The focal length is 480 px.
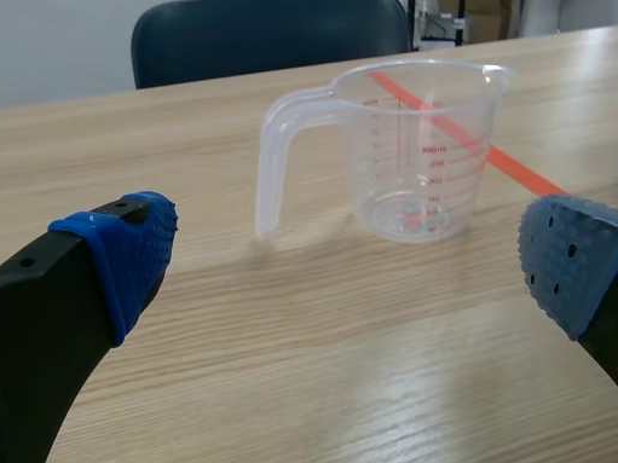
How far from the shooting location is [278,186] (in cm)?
26.8

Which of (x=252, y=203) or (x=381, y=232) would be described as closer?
(x=381, y=232)

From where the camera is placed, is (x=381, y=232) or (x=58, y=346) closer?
(x=58, y=346)

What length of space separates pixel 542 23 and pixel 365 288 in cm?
245.3

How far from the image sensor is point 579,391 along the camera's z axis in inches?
7.52

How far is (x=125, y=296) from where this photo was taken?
3.77 inches

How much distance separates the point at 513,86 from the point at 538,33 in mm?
2094

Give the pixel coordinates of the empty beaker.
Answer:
(414, 145)

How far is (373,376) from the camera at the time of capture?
20.2cm

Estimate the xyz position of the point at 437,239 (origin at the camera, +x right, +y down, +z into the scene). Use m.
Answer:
(0.075, 0.005, 0.281)

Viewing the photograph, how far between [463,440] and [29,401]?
5.97 inches

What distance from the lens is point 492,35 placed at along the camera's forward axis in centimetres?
234.7

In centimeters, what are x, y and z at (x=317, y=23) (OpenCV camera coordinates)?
(1.3, -33.0, 74.4)

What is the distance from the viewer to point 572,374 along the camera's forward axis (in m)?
0.198

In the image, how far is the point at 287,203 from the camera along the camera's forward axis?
1.077ft

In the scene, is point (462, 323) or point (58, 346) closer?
point (58, 346)

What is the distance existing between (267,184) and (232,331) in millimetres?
86

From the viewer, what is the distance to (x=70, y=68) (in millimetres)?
1507
